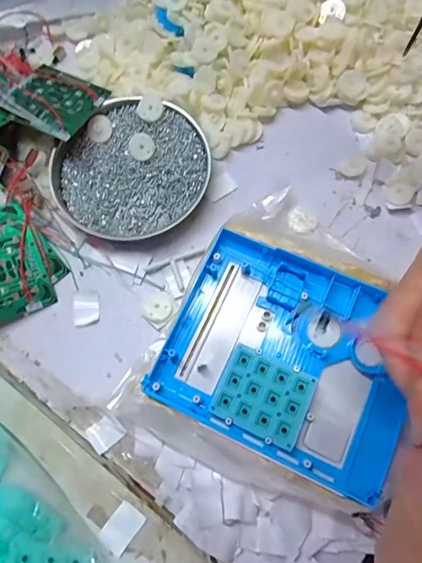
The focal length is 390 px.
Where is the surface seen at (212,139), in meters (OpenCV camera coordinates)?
(0.002, -0.129, 0.353)

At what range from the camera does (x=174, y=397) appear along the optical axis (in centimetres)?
26.5

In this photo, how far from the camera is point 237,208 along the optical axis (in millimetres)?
343

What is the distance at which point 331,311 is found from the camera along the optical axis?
0.923 feet

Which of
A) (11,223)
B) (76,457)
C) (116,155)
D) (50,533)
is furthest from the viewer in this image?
(116,155)

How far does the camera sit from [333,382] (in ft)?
0.91

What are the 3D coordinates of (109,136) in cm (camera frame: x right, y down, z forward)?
(-9.2, -13.2, 35.3)

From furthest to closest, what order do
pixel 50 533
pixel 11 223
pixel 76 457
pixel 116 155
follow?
pixel 116 155 → pixel 11 223 → pixel 76 457 → pixel 50 533

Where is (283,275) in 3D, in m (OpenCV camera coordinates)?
(0.054, -0.004, 0.291)

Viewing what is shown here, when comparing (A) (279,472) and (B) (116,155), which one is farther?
(B) (116,155)

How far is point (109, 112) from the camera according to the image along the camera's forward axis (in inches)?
14.04

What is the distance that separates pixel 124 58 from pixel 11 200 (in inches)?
7.15

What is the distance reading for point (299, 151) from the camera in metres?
0.36

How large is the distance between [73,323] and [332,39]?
342 millimetres

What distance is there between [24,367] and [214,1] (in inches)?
14.15

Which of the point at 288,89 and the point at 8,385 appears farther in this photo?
the point at 288,89

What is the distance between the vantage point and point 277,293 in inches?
11.33

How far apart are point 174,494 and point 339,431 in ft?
0.41

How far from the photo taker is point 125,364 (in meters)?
0.31

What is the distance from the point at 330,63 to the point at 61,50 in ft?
0.87

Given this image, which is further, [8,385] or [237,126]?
[237,126]

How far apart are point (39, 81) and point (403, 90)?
32.6cm

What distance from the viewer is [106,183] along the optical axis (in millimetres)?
347
